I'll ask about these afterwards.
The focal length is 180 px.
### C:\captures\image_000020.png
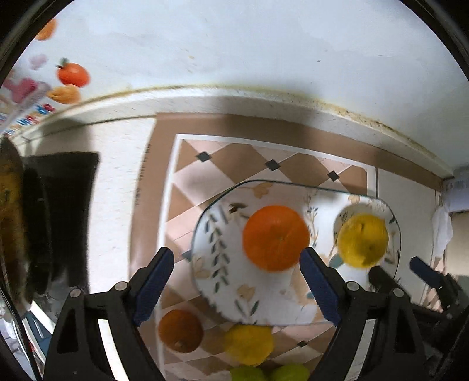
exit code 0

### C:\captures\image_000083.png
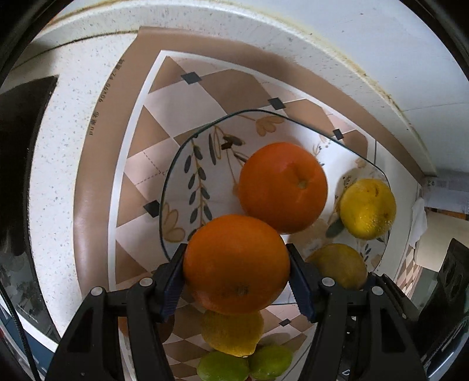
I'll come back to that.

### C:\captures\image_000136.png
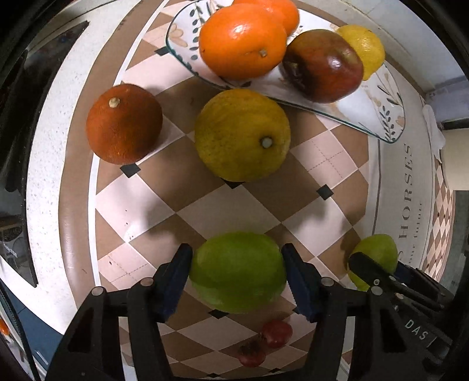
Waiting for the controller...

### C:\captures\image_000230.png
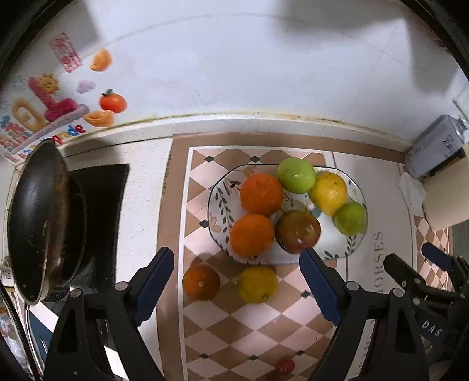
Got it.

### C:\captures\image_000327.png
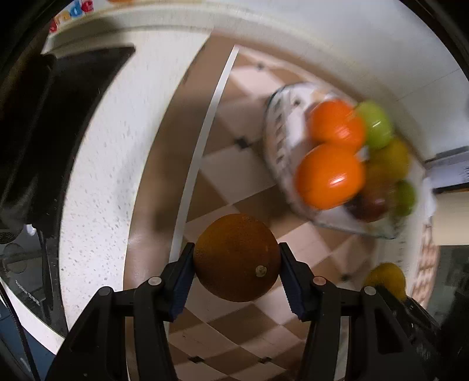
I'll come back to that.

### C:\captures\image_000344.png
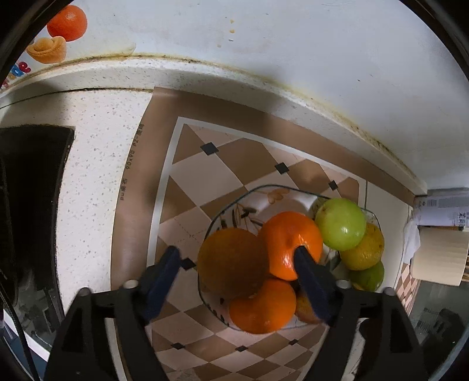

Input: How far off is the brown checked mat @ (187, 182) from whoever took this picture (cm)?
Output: 17.3
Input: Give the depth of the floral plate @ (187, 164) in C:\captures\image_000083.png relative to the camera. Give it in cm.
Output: 11.9
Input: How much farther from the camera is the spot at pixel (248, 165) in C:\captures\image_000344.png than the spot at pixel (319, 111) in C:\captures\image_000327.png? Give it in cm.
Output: 5.7
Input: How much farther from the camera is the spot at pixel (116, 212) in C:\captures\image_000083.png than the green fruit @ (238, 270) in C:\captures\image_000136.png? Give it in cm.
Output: 4.0
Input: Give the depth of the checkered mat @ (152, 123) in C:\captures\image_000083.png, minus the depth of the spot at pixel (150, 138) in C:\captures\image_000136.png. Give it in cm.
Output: 3.1
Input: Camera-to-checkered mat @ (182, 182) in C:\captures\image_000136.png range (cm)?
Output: 13.1
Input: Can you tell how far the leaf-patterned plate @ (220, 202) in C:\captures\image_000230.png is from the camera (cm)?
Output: 28.3
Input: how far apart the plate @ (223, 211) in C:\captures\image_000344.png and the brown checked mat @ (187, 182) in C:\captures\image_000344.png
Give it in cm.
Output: 5.0
